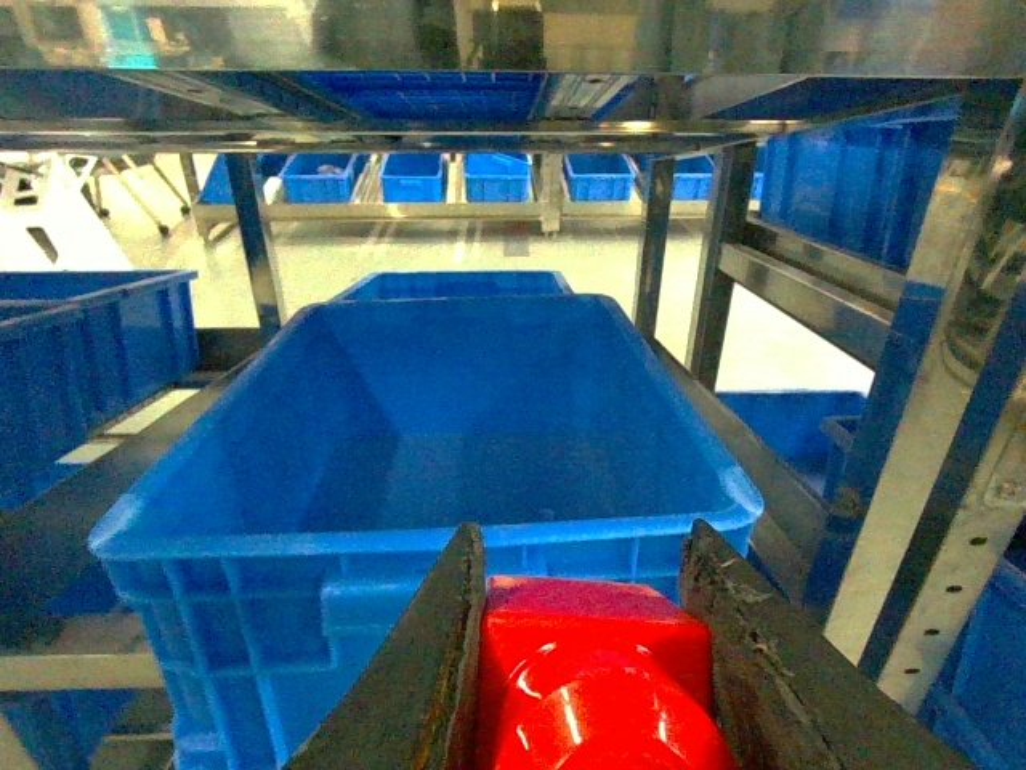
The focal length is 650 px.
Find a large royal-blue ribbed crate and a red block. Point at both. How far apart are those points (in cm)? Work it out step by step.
Large royal-blue ribbed crate: at (393, 424), depth ~ 73.3 cm
Red block: at (597, 669), depth ~ 7.4 cm
Gap across the image ~ 15.4 cm
Depth gap = 73.3 - 7.4 = 65.9 cm
Total distance = sqrt(gap across the image**2 + depth gap**2) = sqrt(15.4**2 + 65.9**2) = 67.7 cm
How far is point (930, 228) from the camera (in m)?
0.363
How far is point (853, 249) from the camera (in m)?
0.789
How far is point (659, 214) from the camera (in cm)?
104.7
